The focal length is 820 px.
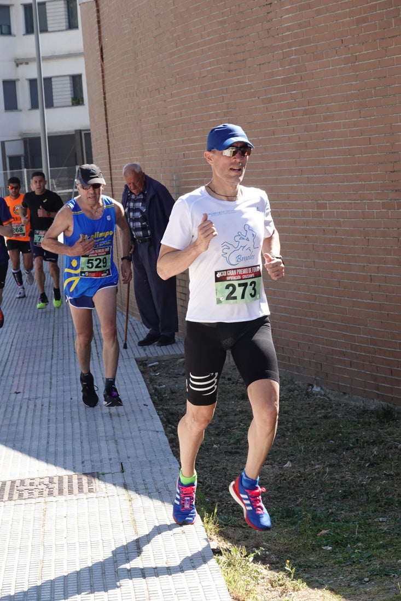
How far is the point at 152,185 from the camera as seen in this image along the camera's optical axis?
9.95 meters

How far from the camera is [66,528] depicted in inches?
187

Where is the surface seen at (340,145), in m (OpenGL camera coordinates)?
(1.20, 1.33, -7.06)

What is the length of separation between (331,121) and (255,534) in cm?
371

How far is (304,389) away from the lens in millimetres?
7906

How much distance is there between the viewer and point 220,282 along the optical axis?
14.3 ft

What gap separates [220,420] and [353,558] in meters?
2.69

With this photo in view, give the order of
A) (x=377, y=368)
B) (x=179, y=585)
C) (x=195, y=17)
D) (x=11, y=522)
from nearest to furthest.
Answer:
(x=179, y=585)
(x=11, y=522)
(x=377, y=368)
(x=195, y=17)

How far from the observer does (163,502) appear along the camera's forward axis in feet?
16.6

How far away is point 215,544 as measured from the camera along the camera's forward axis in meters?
4.64

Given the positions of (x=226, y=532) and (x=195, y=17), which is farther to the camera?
(x=195, y=17)

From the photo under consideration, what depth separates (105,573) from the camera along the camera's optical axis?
163 inches

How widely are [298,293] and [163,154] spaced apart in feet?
11.2

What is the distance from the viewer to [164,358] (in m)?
9.59

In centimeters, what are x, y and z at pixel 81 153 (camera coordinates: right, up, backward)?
(-667, 829, -4619)

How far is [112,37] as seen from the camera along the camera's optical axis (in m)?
11.9

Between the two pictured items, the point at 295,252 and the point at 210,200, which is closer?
the point at 210,200

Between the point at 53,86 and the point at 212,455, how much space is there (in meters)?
43.5

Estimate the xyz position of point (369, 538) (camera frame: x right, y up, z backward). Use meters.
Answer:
(1.00, -1.42, -4.88)

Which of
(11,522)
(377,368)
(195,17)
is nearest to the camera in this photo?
(11,522)

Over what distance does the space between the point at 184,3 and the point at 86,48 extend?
488 centimetres

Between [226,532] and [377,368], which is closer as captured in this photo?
[226,532]

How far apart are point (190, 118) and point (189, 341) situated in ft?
18.0
